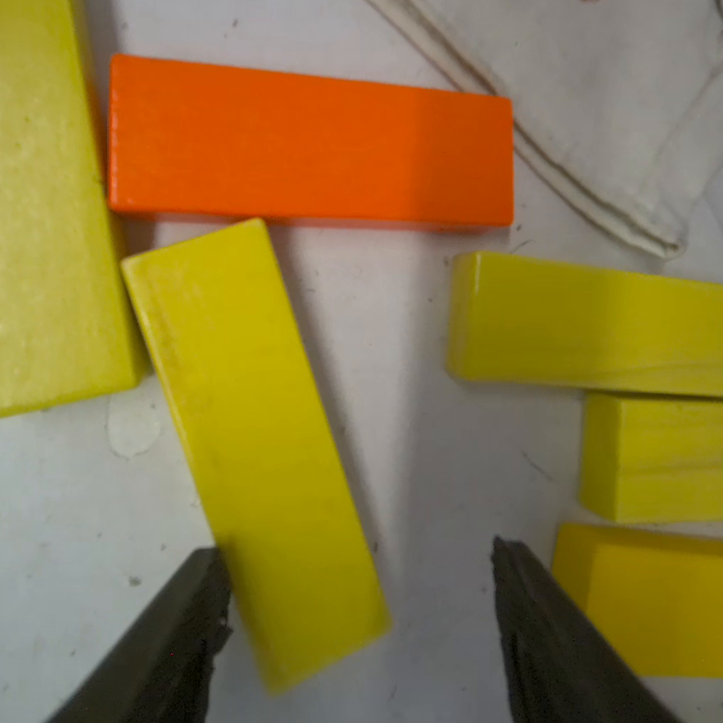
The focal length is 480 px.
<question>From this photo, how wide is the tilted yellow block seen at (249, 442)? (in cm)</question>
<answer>~2.9 cm</answer>
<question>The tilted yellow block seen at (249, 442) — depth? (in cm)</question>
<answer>~9.8 cm</answer>
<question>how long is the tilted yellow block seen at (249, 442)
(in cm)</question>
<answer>~8.7 cm</answer>
